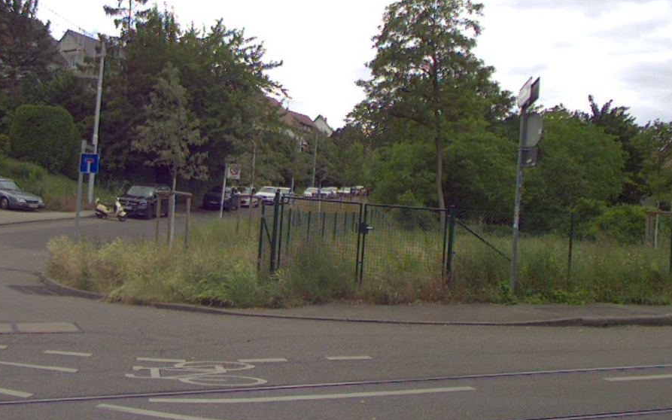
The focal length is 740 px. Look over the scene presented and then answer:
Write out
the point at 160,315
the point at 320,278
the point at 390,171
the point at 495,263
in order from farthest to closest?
the point at 390,171 → the point at 495,263 → the point at 320,278 → the point at 160,315

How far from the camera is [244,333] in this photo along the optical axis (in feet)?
29.0

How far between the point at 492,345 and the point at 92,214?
84.6ft

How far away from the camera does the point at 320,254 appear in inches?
522

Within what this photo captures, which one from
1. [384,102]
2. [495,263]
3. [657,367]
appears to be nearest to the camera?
[657,367]

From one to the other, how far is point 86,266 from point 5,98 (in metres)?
41.0

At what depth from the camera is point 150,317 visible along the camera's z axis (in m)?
9.63

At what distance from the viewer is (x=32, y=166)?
3438 cm

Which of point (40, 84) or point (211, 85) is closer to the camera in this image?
point (211, 85)

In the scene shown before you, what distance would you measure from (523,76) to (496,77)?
2267 inches

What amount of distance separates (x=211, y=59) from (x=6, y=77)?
15.6m

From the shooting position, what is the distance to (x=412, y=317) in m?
11.4

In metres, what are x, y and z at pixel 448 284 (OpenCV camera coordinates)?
(1.87, 1.25, 13.60)

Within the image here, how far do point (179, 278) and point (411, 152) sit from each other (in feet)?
161

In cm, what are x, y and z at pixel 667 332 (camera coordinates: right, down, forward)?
(430, 157, 1097)

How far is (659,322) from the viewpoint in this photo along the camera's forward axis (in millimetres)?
12213

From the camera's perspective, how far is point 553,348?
9.12m

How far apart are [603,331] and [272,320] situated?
14.8 ft

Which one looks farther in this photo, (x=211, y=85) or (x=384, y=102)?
(x=384, y=102)

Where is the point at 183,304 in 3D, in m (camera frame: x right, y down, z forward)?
(-2.39, 1.43, 11.38)

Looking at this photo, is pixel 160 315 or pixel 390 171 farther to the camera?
pixel 390 171

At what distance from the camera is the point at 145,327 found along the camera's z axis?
28.5 feet

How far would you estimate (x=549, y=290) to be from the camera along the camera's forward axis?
14.3 metres
